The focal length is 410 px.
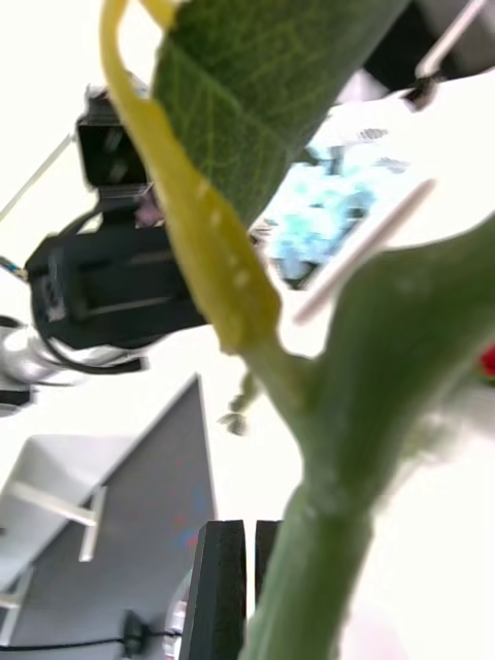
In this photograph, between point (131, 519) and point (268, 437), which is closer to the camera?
point (268, 437)

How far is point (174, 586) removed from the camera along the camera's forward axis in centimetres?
174.9

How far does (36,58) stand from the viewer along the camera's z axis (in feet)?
6.246

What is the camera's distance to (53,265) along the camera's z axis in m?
0.217

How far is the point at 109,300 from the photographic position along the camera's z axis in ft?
0.735

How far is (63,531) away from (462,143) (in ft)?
12.019

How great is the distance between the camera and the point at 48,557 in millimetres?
3151

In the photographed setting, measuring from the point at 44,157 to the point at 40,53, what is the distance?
0.460 metres

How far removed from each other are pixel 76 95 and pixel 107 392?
69.71 inches

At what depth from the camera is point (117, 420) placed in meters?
2.886

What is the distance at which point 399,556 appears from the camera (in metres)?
0.325

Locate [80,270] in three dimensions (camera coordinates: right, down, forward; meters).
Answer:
(-0.088, -0.033, 0.220)

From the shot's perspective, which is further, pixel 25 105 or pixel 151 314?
pixel 25 105

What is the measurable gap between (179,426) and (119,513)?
27.18 inches

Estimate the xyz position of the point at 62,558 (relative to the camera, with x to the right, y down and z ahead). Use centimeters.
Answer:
(-131.2, 165.7, 292.6)

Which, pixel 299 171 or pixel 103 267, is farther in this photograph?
pixel 299 171

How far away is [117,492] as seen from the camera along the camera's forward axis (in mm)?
2834

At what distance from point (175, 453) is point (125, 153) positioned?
239.2 centimetres

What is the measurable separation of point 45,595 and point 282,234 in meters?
3.272

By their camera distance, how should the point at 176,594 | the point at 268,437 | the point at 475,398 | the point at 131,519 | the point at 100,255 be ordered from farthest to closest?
the point at 131,519 > the point at 176,594 > the point at 268,437 > the point at 475,398 > the point at 100,255

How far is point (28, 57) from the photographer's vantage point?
6.225 ft

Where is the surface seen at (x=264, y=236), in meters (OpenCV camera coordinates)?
(0.046, -0.196, 0.839)

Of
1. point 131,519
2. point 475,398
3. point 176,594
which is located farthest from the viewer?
point 131,519
